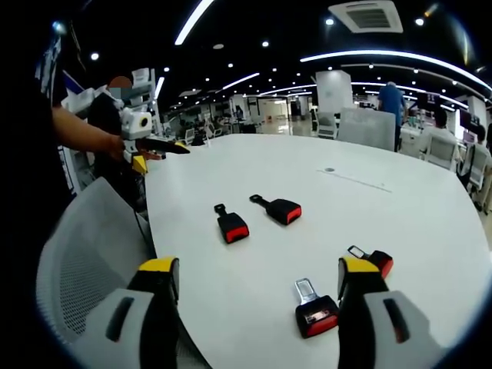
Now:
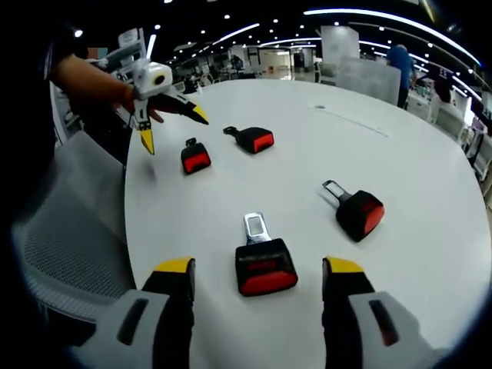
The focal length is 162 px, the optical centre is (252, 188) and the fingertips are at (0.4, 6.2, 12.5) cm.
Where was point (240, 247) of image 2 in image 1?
[299, 306]
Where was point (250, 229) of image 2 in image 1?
[301, 292]
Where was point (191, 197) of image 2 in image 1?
[238, 267]
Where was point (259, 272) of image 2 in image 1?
[316, 319]
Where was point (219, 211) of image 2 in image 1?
[270, 279]
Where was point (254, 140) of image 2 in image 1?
[287, 214]
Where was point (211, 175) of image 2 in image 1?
[251, 246]
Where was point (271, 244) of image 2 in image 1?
[321, 300]
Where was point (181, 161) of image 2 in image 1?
[221, 231]
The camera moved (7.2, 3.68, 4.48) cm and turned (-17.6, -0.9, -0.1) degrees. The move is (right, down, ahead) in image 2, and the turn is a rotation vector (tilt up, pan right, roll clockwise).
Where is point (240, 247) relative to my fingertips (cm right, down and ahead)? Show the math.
Same point in image 1: (299, 306)
Lens distortion: too large to triangulate
Depth by eye ≈ 13.8 cm
Right of the camera ≈ -1.1 cm
Down from the camera ≈ 5.4 cm
From the fingertips = (right, down, depth) − fingertips = (-1.1, 5.4, 13.8) − (0.4, 6.2, 12.5) = (-1.5, -0.8, 1.3) cm
Between the fingers? maybe
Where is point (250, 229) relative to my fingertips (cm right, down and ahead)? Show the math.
Same point in image 1: (301, 292)
Lens distortion: too large to triangulate
Depth by eye ≈ 17.5 cm
Right of the camera ≈ -0.2 cm
Down from the camera ≈ 4.6 cm
From the fingertips = (right, down, depth) − fingertips = (-0.2, 4.6, 17.5) − (0.4, 6.2, 12.5) = (-0.6, -1.6, 5.0) cm
Between the fingers? no
